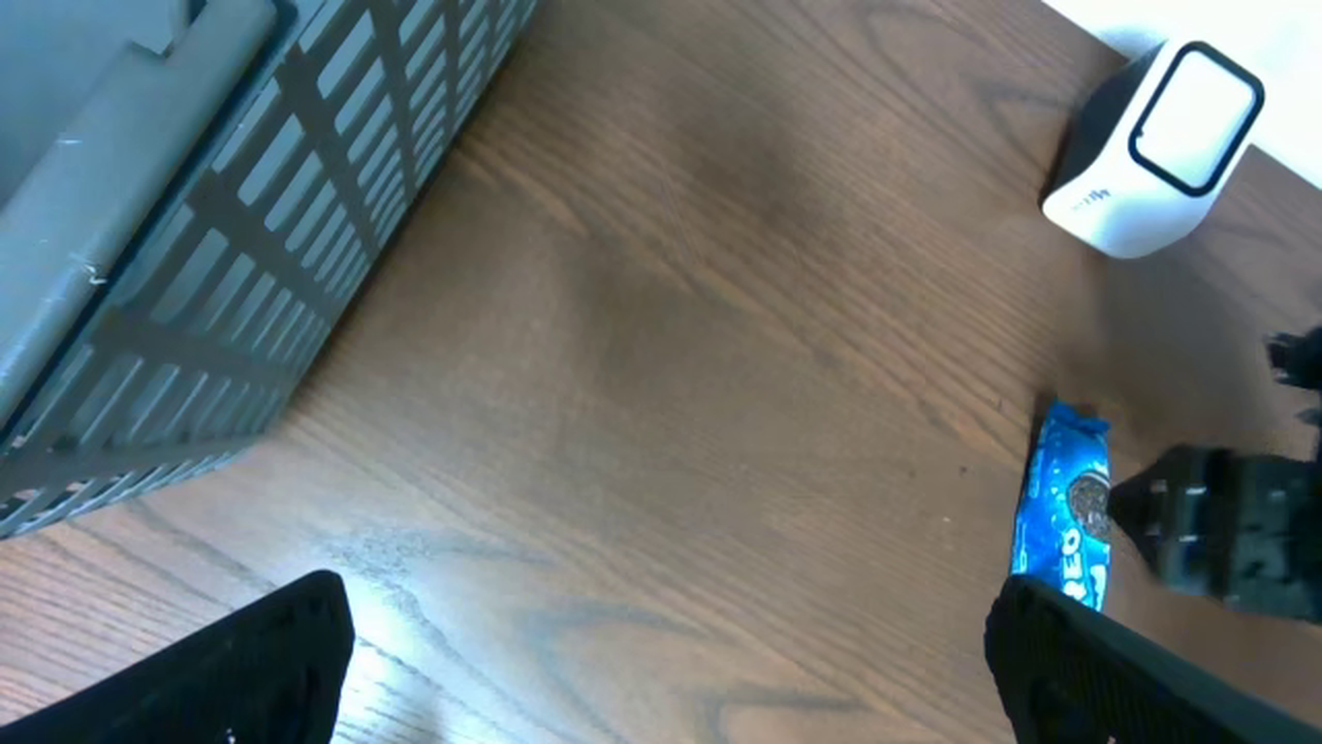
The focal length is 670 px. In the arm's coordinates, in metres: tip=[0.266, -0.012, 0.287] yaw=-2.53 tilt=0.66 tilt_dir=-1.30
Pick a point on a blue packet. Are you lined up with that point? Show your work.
Blue packet: at (1062, 523)
Where the gripper would land if lowered vertically: (530, 510)
Offset right in the image ≈ 0.332 m
Offset up in the image ≈ -0.008 m
Image right, in the arm's axes = (cos(yaw), sin(yaw)) = (cos(-2.53), sin(-2.53)) = (-0.819, -0.574)
Image up, in the arm's axes = (-sin(yaw), cos(yaw)) = (0.574, -0.819)
Move = offset right * image right + offset up * image up = 0.332 * (-0.819, -0.574) + (-0.008) * (0.574, -0.819) = (-0.276, -0.184) m
New position = tip + move = (0.266, -0.012) + (-0.276, -0.184) = (-0.010, -0.196) m
Length of the move = sqrt((-0.276)^2 + (-0.184)^2) = 0.332 m
Lined up (within 0.02 m)? 0.332 >= 0.02, so no
